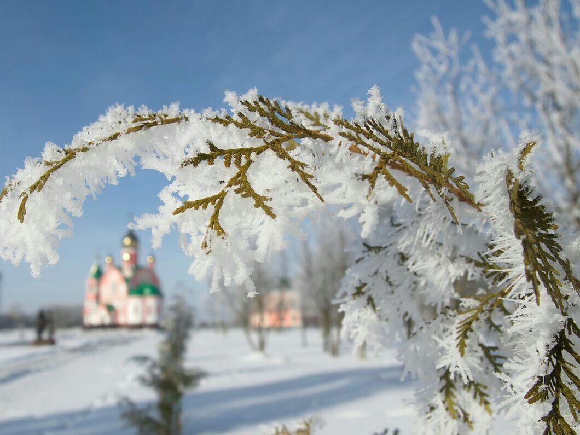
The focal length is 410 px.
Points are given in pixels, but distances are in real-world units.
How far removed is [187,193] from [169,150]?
0.11m

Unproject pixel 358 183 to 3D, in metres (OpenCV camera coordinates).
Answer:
(0.16, -0.08, 0.97)

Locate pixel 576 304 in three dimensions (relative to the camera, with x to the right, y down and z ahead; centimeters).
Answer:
(65, 20, 94)

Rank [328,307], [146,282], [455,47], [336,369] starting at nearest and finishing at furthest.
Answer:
[455,47], [336,369], [328,307], [146,282]

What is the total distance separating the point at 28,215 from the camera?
2.84 feet

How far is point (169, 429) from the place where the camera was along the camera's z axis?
9.56 m

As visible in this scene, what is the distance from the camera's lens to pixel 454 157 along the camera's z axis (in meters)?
7.19

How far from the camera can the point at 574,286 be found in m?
0.90

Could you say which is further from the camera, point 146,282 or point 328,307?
point 146,282

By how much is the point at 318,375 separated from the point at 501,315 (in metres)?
17.5

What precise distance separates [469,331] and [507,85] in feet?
25.5

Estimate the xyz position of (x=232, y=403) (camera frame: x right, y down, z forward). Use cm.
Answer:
(-183, 590, 1308)

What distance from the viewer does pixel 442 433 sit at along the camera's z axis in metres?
1.23

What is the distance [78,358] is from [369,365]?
60.2 ft

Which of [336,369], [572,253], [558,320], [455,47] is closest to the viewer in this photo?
[558,320]

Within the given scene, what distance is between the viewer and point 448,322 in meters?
1.27

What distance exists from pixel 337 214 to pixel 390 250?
1.33 feet

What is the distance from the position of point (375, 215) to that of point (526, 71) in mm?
7768

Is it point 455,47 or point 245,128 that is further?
point 455,47

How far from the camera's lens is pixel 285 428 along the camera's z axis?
4.74ft

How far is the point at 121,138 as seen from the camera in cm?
92

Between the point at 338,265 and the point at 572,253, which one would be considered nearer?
the point at 572,253

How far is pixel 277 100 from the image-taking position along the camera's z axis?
3.33 ft
